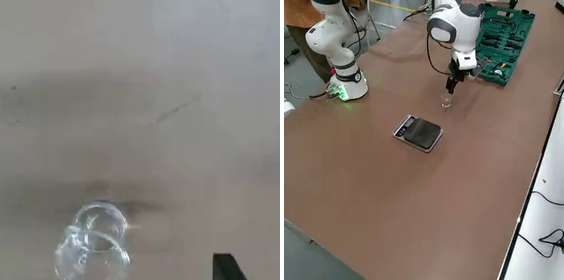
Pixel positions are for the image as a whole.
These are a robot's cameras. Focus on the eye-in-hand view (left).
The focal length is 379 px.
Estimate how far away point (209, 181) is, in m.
0.301
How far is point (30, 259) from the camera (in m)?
0.325
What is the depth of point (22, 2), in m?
0.280
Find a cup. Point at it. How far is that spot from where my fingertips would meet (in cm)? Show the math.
Where the fingertips would meet: at (105, 256), depth ≈ 15.6 cm
Cup: at (94, 249), depth ≈ 31.9 cm
Forward = object depth - fingertip depth = 31.9 - 15.6 = 16.3 cm
Right of the fingertips ≈ -1.8 cm
Down from the fingertips ≈ 5.1 cm
Total distance = √(forward² + right² + down²) = √(16.3² + (-1.8)² + 5.1²) = 17.2 cm
